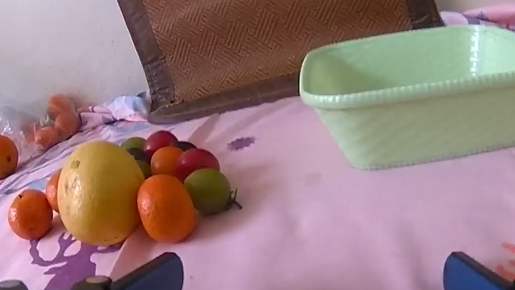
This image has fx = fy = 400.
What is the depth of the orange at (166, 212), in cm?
22.0
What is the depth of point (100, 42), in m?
0.50
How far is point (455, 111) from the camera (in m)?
0.21
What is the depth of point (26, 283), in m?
0.20
